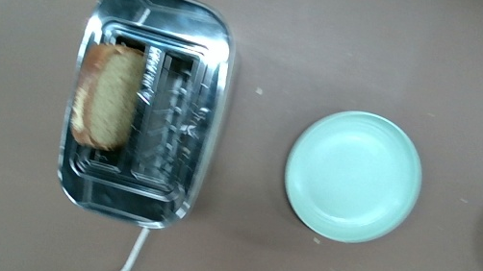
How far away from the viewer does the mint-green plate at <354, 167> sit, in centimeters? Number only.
57.5
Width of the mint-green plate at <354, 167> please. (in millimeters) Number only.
202
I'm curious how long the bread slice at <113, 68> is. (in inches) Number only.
4.1
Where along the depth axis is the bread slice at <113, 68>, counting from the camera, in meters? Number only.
0.362
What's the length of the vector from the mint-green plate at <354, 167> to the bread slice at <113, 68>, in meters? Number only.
0.382
